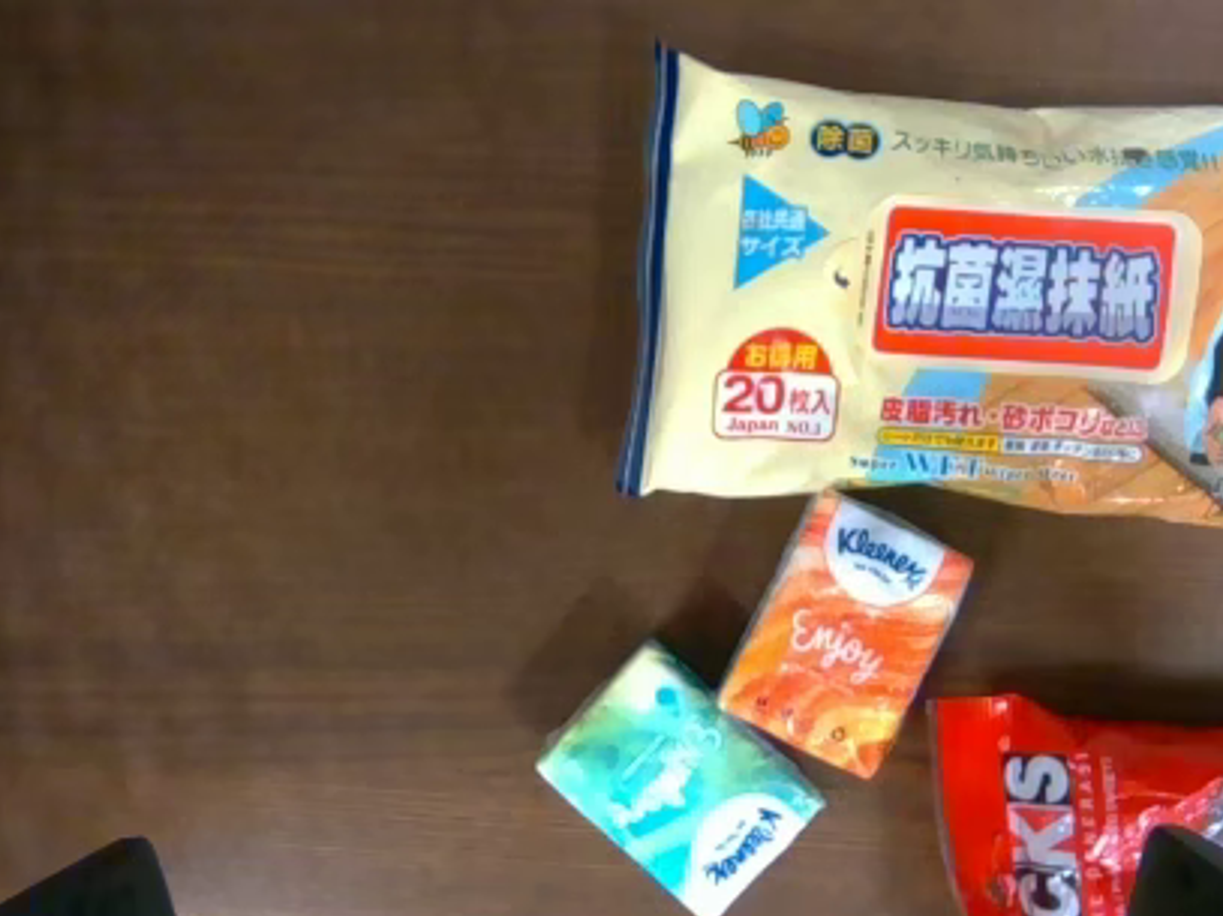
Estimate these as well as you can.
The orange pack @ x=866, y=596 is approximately 0.05 meters in width.
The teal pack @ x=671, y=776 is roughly 0.05 meters across.
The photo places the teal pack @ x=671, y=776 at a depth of 0.30 meters.
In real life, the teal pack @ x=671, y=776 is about 0.07 meters long.
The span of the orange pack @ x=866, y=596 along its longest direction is 0.08 meters.
